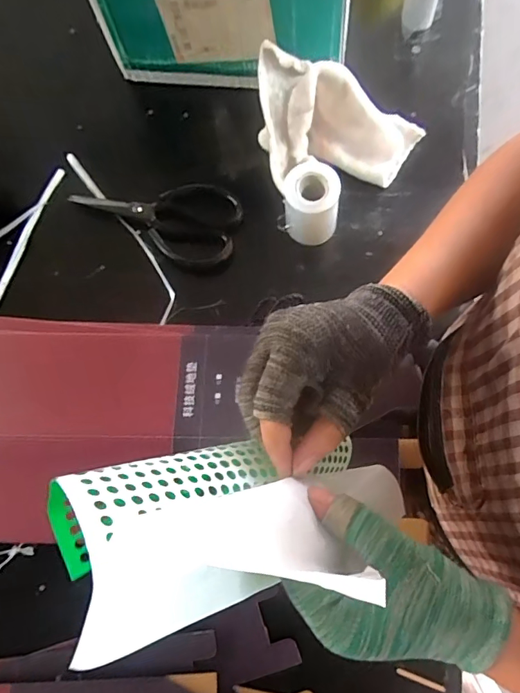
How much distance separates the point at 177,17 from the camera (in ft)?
2.15

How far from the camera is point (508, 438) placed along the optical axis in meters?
0.26

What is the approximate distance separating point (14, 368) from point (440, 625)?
0.43 meters

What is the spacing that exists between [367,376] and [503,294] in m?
0.10

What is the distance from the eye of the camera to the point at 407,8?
2.328 feet

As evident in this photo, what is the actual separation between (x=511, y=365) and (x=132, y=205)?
0.52 metres

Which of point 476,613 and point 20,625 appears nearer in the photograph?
point 476,613

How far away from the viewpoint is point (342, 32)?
0.63 meters

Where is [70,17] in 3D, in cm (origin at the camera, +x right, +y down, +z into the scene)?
(-35.5, -59.7, 108.9)

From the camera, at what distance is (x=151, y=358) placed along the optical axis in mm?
453

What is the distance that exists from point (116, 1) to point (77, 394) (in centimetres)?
48.3

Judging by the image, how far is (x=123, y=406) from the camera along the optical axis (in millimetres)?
431

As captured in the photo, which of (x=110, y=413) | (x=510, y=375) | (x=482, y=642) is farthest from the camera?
(x=110, y=413)

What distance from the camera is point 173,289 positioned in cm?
59.7

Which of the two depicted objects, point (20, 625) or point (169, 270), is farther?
point (169, 270)

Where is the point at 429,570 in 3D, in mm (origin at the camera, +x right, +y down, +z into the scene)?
(85, 113, 200)

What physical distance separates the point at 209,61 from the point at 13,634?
0.73 meters

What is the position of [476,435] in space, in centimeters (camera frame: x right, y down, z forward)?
(15.0, 6.5, 29.5)

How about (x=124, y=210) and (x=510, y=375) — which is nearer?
(x=510, y=375)

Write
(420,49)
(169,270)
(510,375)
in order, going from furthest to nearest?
(420,49) > (169,270) > (510,375)

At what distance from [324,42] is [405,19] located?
0.501ft

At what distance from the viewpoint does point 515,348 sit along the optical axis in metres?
0.26

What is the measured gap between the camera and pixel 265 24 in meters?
0.64
